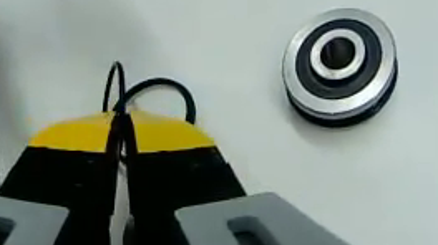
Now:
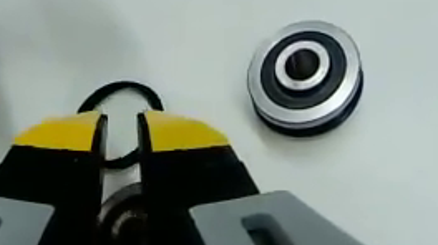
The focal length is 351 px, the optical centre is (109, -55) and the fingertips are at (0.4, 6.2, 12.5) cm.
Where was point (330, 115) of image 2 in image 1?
[365, 106]
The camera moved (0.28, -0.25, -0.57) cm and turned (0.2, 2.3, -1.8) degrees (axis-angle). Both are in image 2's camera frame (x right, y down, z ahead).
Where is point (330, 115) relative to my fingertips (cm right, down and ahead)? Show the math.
Match in image 1: (365, 106)
Lens distortion: too large to triangulate
Estimated depth ≈ 8.6 cm
Right of the camera ≈ 7.0 cm
Down from the camera ≈ 5.4 cm
Offset = (right, down, depth) − fingertips = (7.0, 5.4, 8.6) − (0.4, 6.2, 12.5) = (6.6, -0.8, -3.9) cm
Between the fingers? no
